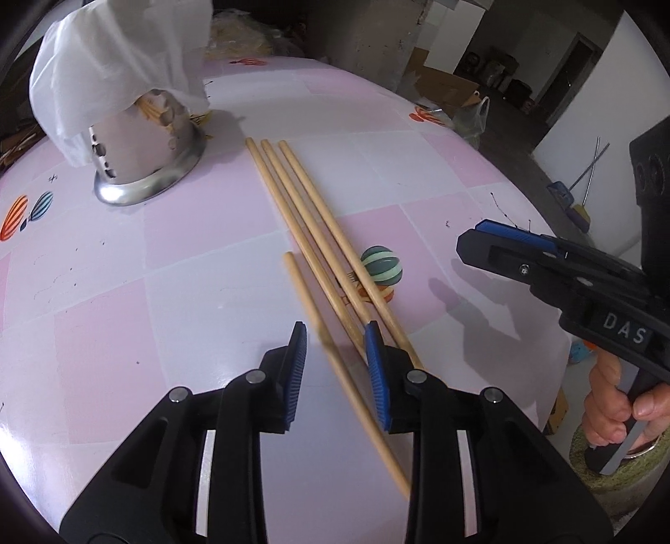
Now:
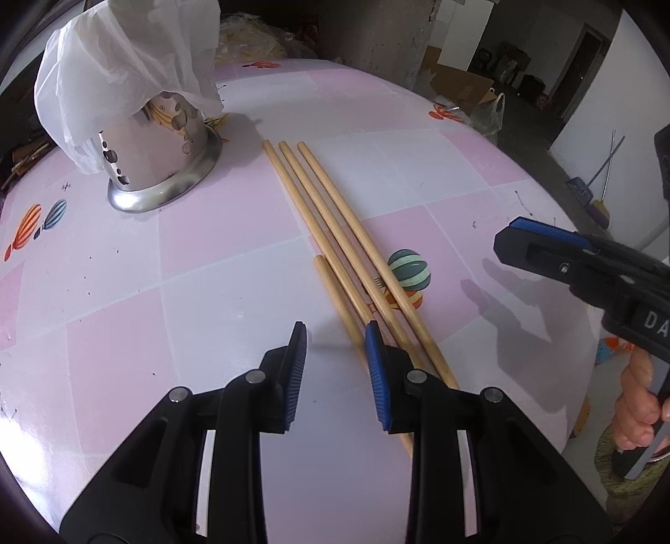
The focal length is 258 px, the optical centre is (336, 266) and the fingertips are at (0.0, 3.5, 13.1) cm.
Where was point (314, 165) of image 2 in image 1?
[294, 163]
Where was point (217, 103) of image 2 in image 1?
[204, 101]
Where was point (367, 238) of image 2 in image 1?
[342, 234]
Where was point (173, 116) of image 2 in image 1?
[161, 113]
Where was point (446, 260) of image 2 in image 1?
[418, 257]
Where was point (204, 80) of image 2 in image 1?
[192, 78]
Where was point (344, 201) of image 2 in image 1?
[320, 198]
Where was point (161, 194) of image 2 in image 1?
[146, 188]
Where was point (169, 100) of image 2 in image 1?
[158, 96]
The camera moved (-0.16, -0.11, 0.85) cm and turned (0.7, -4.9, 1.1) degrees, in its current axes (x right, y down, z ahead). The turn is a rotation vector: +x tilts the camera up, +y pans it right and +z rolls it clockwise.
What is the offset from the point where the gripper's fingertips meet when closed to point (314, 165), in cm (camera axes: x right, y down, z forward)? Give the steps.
Match in image 1: (294, 163)
Lens distortion: small
Without the rotation = (294, 163) rotated by (-0.7, 4.9, -1.1) degrees = (315, 168)
Disparity in y = 168 − 165 = 3 px, too small to triangulate
Depth by eye ≈ 18.7 cm
Right of the camera ≈ -1.7 cm
Down from the camera ≈ -7.8 cm
From the fingertips = (right, down, depth) − fingertips = (-1.7, -7.8, 18.7) − (0.0, 3.5, 13.1) = (-1.7, -11.3, 5.6) cm
If I closed now, would that point be between the fingertips? no
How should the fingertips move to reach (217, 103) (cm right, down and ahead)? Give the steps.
Match in image 1: (204, 101)
Lens distortion: too large to triangulate
Depth by eye ≈ 14.9 cm
Right of the camera ≈ -8.9 cm
Down from the camera ≈ -12.2 cm
From the fingertips = (right, down, depth) − fingertips = (-8.9, -12.2, 14.9) − (0.0, 3.5, 13.1) = (-8.9, -15.7, 1.8) cm
If I closed now, would that point be between the fingertips? no
